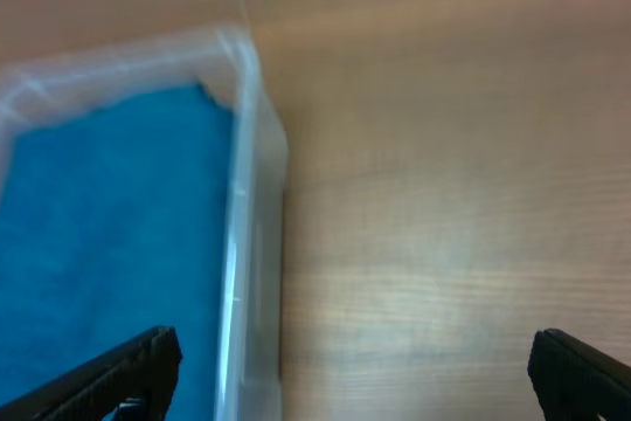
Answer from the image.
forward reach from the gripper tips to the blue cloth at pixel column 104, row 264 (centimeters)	17.4
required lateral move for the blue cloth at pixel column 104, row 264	left
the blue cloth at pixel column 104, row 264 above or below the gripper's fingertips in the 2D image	above
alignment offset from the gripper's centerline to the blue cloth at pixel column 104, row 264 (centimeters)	left by 19.5 and down by 8.9
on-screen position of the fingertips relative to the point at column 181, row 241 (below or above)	below
